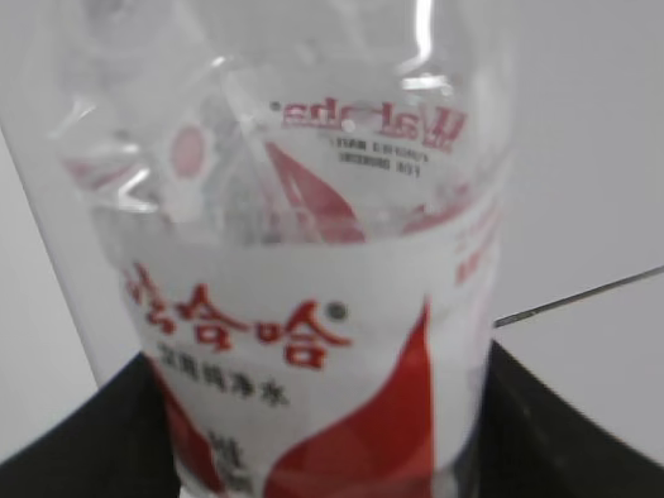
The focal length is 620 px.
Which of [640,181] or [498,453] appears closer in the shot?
[498,453]

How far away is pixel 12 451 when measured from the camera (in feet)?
1.024

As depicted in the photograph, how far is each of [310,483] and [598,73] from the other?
28.5 centimetres

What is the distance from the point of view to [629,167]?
0.311 m

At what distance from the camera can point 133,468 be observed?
0.085 m

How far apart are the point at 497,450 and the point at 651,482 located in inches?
0.92

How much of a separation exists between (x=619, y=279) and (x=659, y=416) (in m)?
0.075

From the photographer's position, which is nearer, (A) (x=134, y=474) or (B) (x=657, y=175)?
(A) (x=134, y=474)

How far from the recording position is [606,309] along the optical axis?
0.326m

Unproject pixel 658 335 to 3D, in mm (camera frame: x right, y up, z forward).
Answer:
(167, -44, 322)

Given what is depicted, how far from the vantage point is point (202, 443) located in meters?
0.086

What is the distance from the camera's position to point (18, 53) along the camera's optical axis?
14.70 inches

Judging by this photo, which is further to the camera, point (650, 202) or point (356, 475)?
point (650, 202)

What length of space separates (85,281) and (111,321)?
0.030m

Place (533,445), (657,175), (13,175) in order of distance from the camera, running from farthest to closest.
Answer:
(13,175), (657,175), (533,445)

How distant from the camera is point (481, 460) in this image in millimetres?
98

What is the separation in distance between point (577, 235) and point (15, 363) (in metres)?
0.305

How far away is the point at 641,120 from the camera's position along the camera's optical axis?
1.006ft

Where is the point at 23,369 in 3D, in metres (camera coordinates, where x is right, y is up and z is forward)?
(-0.169, -0.066, 0.342)

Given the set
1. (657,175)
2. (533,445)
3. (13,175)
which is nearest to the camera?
(533,445)

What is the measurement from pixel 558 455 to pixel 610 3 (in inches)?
11.30

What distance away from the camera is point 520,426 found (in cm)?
8.3

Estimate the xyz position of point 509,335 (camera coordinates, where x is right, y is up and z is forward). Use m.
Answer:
(0.095, -0.046, 0.335)
